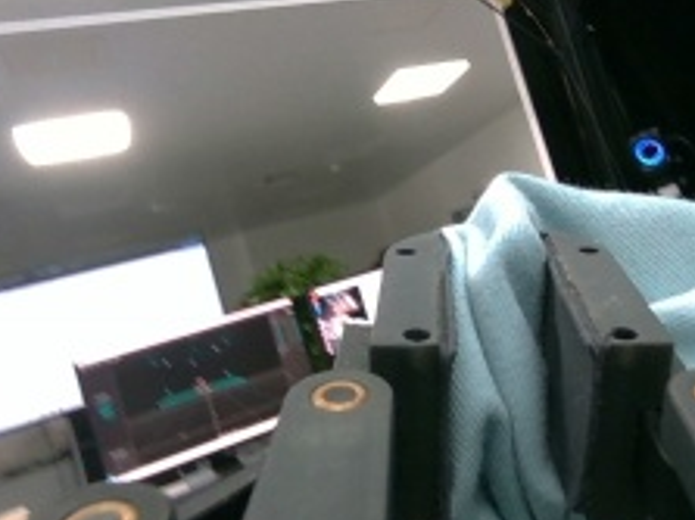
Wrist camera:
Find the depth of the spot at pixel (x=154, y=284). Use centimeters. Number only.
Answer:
516.3
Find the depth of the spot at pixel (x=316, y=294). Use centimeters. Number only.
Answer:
210.2
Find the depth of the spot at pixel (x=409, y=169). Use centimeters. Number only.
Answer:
683.2
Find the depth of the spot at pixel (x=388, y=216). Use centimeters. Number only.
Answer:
685.6
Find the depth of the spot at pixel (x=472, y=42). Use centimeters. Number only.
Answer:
504.5
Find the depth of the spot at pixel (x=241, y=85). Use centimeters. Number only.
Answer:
478.1
